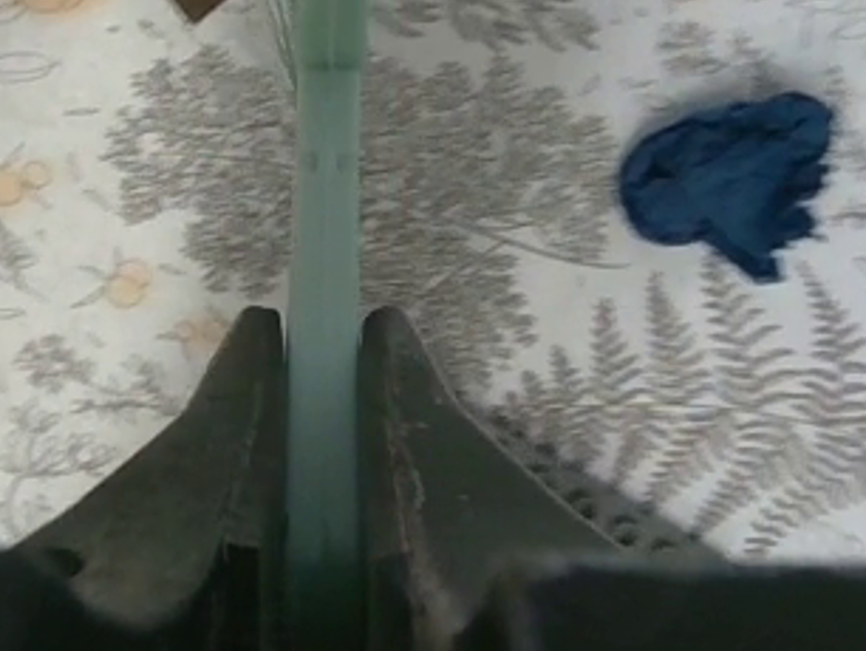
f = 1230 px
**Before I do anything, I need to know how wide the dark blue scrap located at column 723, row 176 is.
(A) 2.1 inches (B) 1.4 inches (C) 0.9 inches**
(A)

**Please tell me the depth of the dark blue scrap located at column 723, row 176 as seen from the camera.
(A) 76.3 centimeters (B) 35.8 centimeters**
(B)

